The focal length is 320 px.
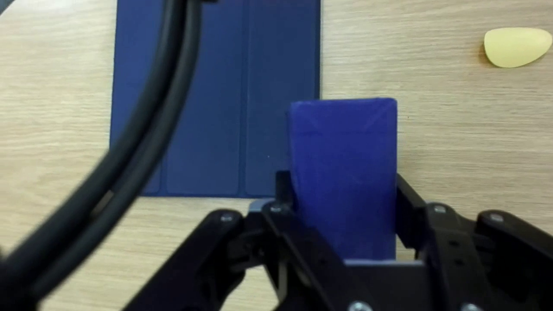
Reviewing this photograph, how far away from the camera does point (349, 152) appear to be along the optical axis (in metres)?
0.15

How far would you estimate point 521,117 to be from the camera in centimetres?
26.3

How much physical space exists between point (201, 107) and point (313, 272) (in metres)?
0.24

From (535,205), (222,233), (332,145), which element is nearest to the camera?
(222,233)

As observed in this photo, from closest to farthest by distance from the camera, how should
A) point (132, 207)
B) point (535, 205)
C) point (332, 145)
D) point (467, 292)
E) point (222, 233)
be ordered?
point (467, 292), point (222, 233), point (332, 145), point (535, 205), point (132, 207)

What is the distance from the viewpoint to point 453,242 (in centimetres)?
9.7

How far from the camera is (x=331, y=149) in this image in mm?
149

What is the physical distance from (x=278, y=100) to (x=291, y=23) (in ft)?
0.24

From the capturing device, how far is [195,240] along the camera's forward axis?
0.339ft

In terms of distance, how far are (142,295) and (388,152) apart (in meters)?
0.12

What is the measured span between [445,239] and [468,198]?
0.643ft

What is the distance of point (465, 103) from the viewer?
26.9 cm

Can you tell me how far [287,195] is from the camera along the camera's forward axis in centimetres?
13.9

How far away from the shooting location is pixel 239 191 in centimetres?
28.1

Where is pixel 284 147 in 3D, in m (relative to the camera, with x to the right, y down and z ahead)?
(0.004, -0.008, 0.278)

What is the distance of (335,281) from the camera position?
0.254 ft

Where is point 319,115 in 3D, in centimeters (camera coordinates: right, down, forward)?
(1.9, -1.9, 14.8)

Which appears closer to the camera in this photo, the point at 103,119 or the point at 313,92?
the point at 313,92

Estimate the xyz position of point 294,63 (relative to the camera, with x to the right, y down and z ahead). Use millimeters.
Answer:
(14, -84, 283)

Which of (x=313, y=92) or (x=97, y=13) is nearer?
(x=313, y=92)

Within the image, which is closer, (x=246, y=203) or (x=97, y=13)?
(x=246, y=203)

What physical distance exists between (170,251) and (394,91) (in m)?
0.25

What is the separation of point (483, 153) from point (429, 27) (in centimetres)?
11.8
